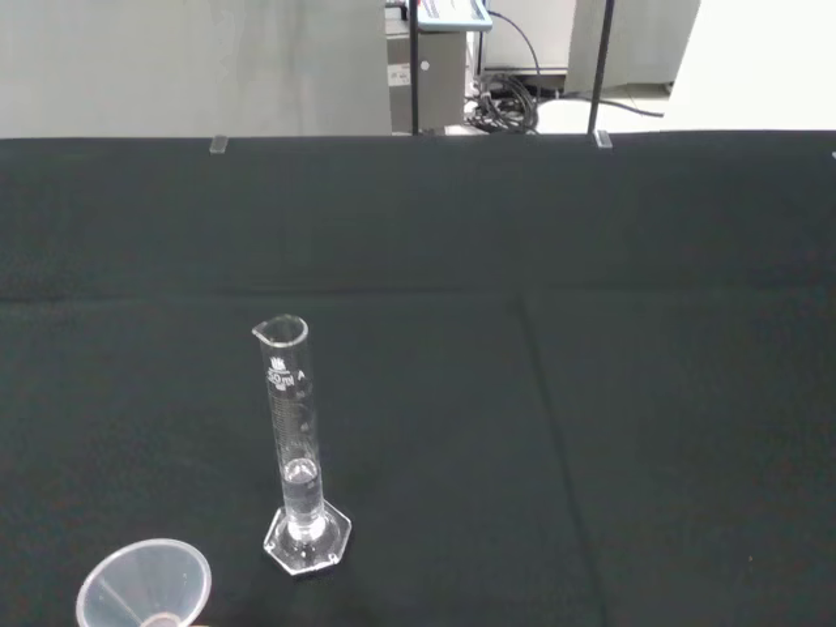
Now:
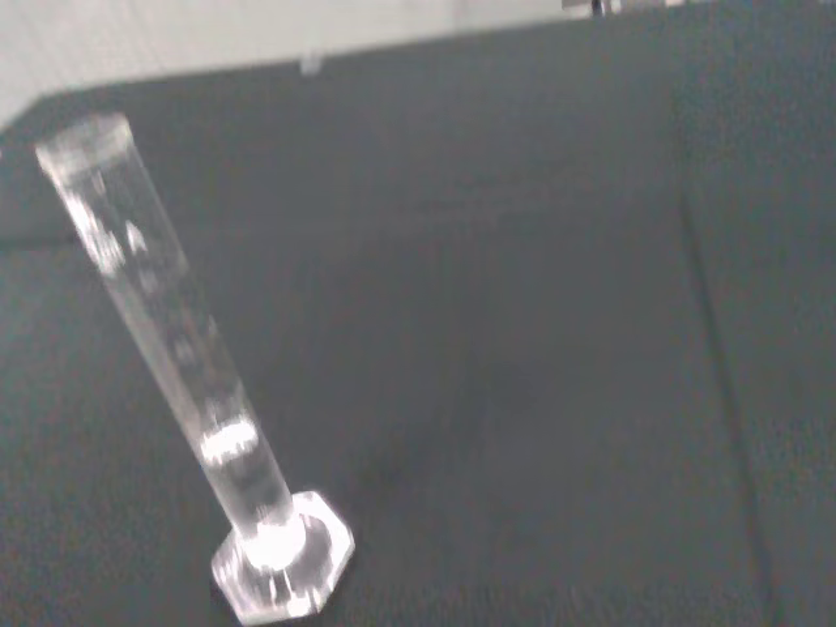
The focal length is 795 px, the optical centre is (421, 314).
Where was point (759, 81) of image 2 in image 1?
[557, 209]
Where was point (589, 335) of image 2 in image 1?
[470, 393]
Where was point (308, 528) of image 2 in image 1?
[327, 519]
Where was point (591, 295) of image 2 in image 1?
[467, 365]
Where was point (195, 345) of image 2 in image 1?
[309, 423]
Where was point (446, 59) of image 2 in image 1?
[333, 154]
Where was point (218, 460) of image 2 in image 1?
[296, 479]
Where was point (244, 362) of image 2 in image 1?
[240, 407]
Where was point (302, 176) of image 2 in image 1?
[240, 253]
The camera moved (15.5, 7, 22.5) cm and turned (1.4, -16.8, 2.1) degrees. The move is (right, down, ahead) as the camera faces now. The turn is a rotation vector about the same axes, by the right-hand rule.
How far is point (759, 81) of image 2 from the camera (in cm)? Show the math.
Match in image 1: (557, 209)
Lens distortion: small
Corrected for the turn = (557, 209) rotated by (-1.4, 16.8, -2.1) degrees = (812, 209)
Parallax in y = 209 - 81 = 128 px
Pixels from centre = 209 - 314 = -105 px
Depth = (focal length * move down - pixels from centre * move ahead) / parallax = (795 * 7 - (-105) * 22.5) / 128 = (5565 - (-2362.5)) / 128 = 7927.5 / 128 = 61.9 cm
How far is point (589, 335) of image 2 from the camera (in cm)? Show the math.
Match in image 1: (470, 393)
Lens distortion: small
Corrected for the turn = (470, 393) rotated by (-1.4, 16.8, -2.1) degrees = (720, 412)
Parallax in x = 720 - 589 = 131 px
Pixels from centre = 720 - 421 = 299 px
Depth = (focal length * move right - pixels from centre * move ahead) / parallax = (795 * 15.5 - 299 * 22.5) / 131 = (12322.5 - 6727.5) / 131 = 5595 / 131 = 42.7 cm
